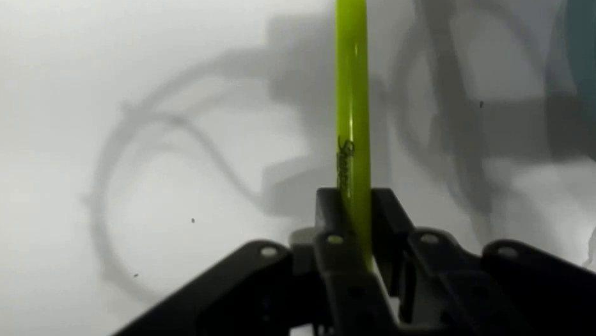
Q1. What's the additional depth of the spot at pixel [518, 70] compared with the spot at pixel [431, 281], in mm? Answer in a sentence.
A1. The spot at pixel [518, 70] sits deeper in the scene than the spot at pixel [431, 281], by 133mm.

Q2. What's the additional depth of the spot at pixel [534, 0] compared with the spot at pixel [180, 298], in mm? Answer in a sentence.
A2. The spot at pixel [534, 0] sits deeper in the scene than the spot at pixel [180, 298], by 129mm.

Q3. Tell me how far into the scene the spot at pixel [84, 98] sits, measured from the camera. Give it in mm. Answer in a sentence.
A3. The distance between the lens and the spot at pixel [84, 98] is 246mm.

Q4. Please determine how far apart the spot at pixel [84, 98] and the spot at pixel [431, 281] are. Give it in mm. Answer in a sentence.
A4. The segment joining the spot at pixel [84, 98] and the spot at pixel [431, 281] has a length of 209mm.

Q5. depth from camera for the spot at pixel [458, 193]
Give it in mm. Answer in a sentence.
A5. In this image, the depth of the spot at pixel [458, 193] is roughly 265mm.

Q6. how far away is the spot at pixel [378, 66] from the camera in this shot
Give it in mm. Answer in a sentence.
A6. The spot at pixel [378, 66] lies at roughly 240mm from the camera.

